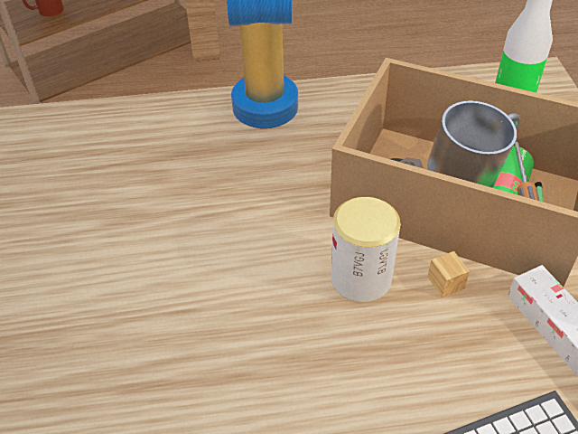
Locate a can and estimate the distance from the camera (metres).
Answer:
[364,249], 0.751 metres

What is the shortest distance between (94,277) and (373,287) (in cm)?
34.2

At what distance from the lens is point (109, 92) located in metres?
2.144

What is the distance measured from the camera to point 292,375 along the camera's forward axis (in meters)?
0.764

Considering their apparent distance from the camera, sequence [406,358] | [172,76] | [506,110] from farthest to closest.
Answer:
1. [172,76]
2. [506,110]
3. [406,358]

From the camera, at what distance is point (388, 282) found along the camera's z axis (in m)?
0.819

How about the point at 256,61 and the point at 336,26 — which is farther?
the point at 336,26

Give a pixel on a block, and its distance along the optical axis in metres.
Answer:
[448, 274], 0.810 metres

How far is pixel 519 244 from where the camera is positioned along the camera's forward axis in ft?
2.673

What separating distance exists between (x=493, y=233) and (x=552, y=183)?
18.7cm

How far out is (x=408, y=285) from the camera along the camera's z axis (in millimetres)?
844

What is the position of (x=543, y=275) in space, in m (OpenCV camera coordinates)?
(0.293, 0.067, 0.804)

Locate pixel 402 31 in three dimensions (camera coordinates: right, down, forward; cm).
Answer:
(38.0, -62.2, 234.1)

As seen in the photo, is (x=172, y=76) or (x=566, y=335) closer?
(x=566, y=335)

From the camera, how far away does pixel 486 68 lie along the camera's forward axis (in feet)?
3.720

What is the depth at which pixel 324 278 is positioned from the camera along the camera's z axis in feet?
2.797

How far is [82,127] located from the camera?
3.453ft

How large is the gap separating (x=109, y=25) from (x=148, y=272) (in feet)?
5.739

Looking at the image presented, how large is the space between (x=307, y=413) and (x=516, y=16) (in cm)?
202.6
